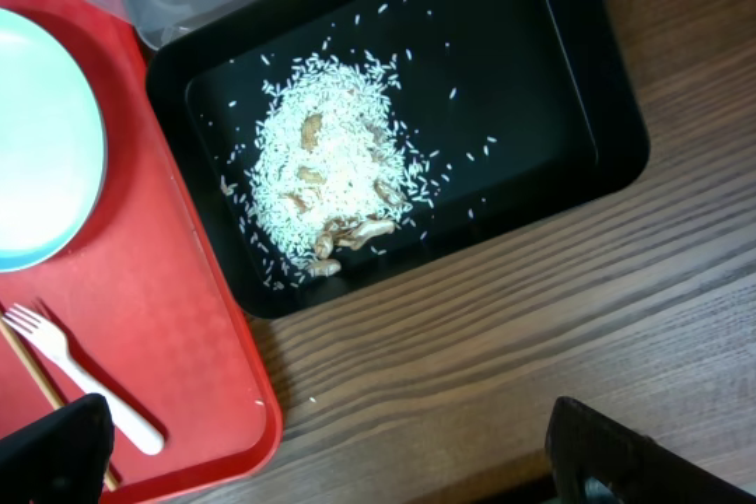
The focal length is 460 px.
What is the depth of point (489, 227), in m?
0.306
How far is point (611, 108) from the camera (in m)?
0.276
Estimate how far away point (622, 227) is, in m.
0.306
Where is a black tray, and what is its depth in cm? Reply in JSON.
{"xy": [531, 63], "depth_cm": 29.4}
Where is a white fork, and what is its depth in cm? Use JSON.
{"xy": [32, 326], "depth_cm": 35.4}
